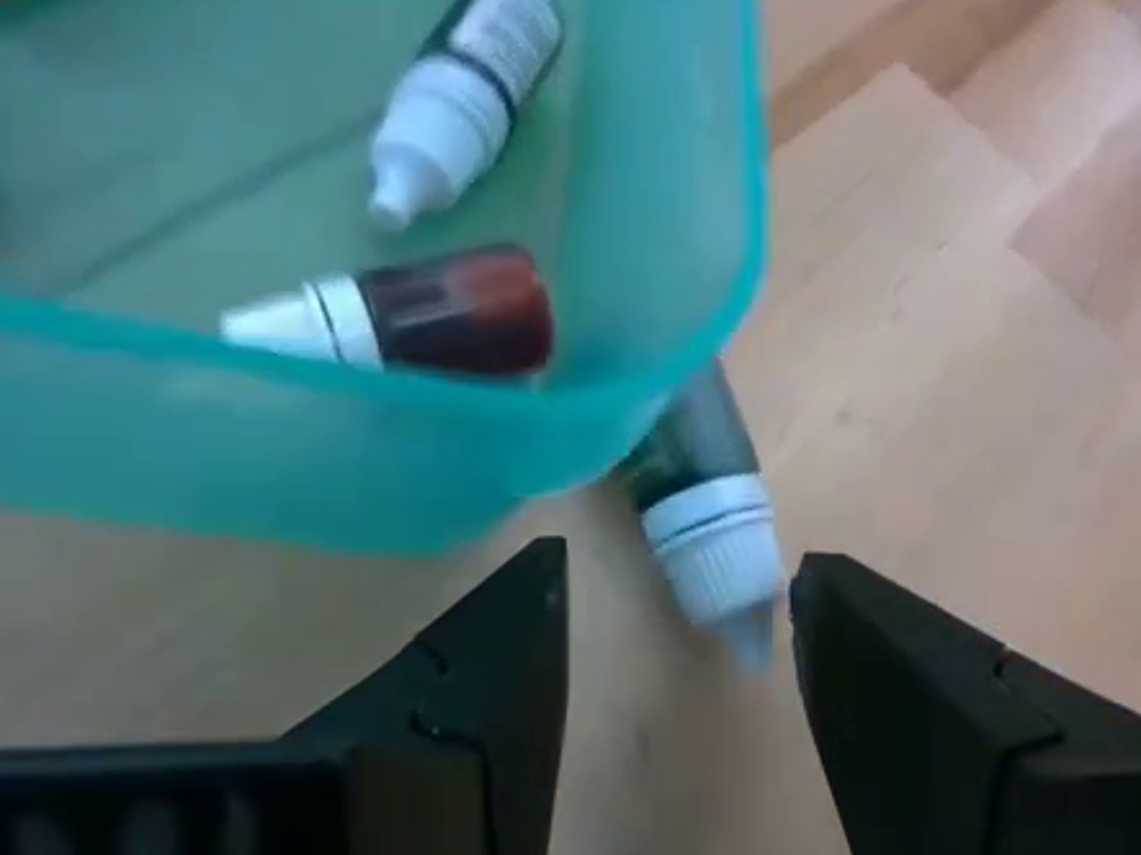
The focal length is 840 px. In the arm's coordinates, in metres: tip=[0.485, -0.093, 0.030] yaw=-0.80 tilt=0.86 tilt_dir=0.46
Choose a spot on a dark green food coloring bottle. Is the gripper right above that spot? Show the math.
Dark green food coloring bottle: at (701, 488)
Where the gripper would land: (689, 581)
Offset right in the picture ≈ 0.001 m
Offset up in the picture ≈ 0.012 m
Picture right, in the arm's axes = (cos(yaw), sin(yaw)) = (cos(-0.80), sin(-0.80)) = (0.697, -0.717)
Picture up, in the arm's axes = (-sin(yaw), cos(yaw)) = (0.717, 0.697)
Move = offset right * picture right + offset up * picture up = 0.001 * (0.697, -0.717) + 0.012 * (0.717, 0.697) = (0.009, 0.008) m
Target = tip + move = (0.485, -0.093) + (0.009, 0.008) = (0.494, -0.085) m
Length of the move = sqrt(0.009^2 + 0.008^2) = 0.012 m
Lined up (within 0.02 m)? 0.012 < 0.02, so yes
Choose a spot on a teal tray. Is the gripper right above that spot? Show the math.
Teal tray: at (302, 451)
Where the gripper would land: (689, 581)
Offset right in the picture ≈ -0.050 m
Offset up in the picture ≈ 0.002 m
Picture right, in the arm's axes = (cos(yaw), sin(yaw)) = (cos(-0.80), sin(-0.80)) = (0.697, -0.717)
Picture up, in the arm's axes = (-sin(yaw), cos(yaw)) = (0.717, 0.697)
Move = offset right * picture right + offset up * picture up = -0.050 * (0.697, -0.717) + 0.002 * (0.717, 0.697) = (-0.033, 0.037) m
Target = tip + move = (0.485, -0.093) + (-0.033, 0.037) = (0.452, -0.056) m
Length of the move = sqrt((-0.033)^2 + 0.037^2) = 0.050 m
Lined up (within 0.02 m)? 0.050 >= 0.02, so no
